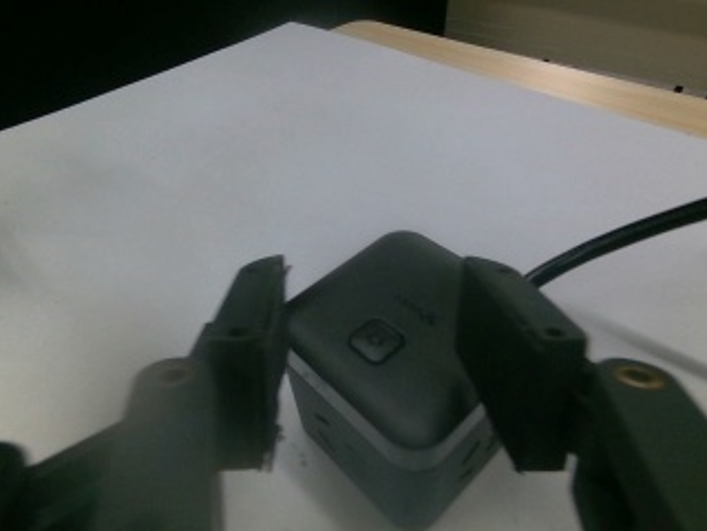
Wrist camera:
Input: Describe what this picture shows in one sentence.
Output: Two dark gripper fingers are on either side of a dark grey, cube-shaped device on a white surface, with a black cable to the right.
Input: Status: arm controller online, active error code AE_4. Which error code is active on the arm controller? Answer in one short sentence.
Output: The active error code is AE_4.
Input: Estimate depth: the point at x=372, y=421. In millimeters, please. Digits only.
Output: 115
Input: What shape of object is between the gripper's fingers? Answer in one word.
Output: Cube
Input: From the camera, how far is the cube at x=394, y=355, in millimeters? Digits only.
Output: 125
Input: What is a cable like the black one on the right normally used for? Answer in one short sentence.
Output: It is normally used to carry electrical power or data.
Input: Estimate depth: the point at x=533, y=180. In millimeters, please. Digits only.
Output: 272
Input: how far away is the point at x=164, y=290 from the camera in this shot
In millimeters, please. Digits only.
Output: 230
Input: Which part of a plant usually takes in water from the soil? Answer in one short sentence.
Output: The roots usually take in water from the soil.
